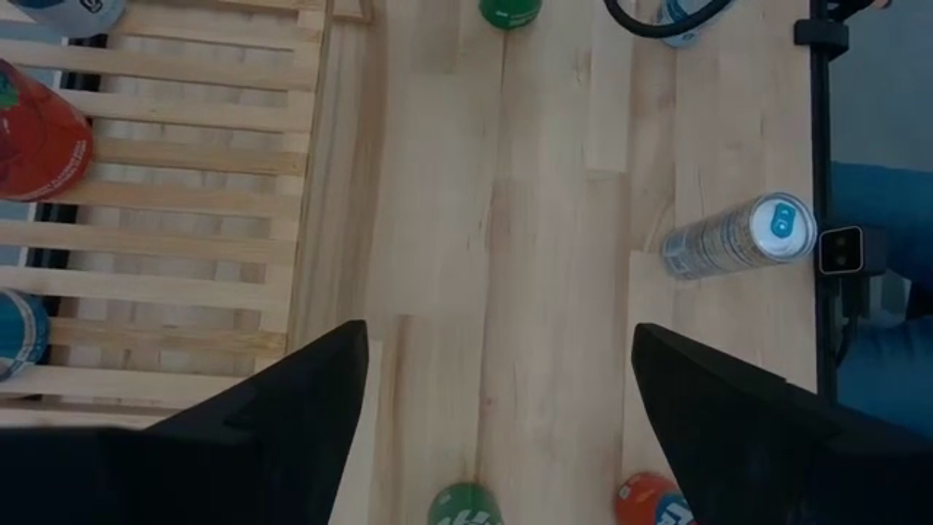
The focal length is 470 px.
In the horizontal range covered by the blue-and-silver can at (760, 235) and the red can at (47, 139), is the red can at (47, 139) at the left or right end?

Left.

For someone standing opposite the camera and facing it, is the blue-and-silver can at (760, 235) to their right or left of the blue can at (24, 318)?

Left.

Which side of the image has the blue can at (24, 318) in it, left or right?

Left.

